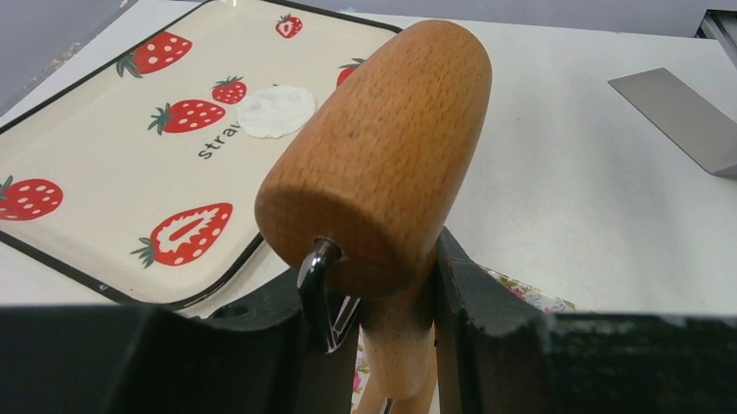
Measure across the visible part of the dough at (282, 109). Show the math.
Physical span ≈ 7.0 cm
Opposite edges: (237, 122), (315, 101)
Apparent span = sqrt((315 - 237)^2 + (122 - 101)^2) = 81 px
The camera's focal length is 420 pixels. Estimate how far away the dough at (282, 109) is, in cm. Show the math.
Depth = focal length * physical span / apparent span = 420 * 7.0 / 81 = 36.3 cm
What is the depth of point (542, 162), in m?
0.350
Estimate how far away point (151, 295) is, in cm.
26.5
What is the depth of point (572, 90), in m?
0.416
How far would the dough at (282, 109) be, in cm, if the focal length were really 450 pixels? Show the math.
Depth = focal length * physical span / apparent span = 450 * 7.0 / 81 = 38.9 cm
